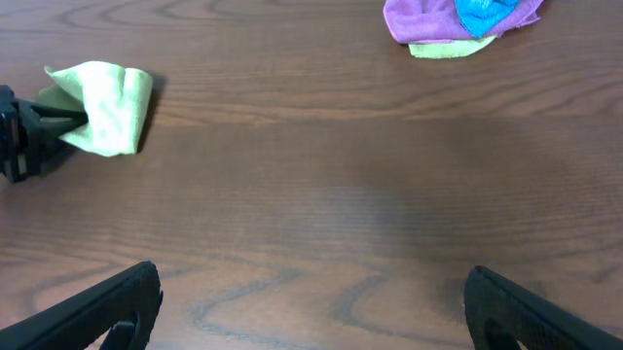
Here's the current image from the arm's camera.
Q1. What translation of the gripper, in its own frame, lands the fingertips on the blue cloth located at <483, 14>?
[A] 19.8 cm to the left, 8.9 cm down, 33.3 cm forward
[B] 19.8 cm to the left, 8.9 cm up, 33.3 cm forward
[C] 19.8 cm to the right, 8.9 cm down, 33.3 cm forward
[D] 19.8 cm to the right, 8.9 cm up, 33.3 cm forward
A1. D

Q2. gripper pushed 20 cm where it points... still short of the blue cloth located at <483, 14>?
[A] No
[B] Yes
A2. B

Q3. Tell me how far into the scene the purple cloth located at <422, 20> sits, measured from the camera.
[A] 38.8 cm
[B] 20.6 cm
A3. A

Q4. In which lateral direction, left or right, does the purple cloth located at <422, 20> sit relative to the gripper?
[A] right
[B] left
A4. A

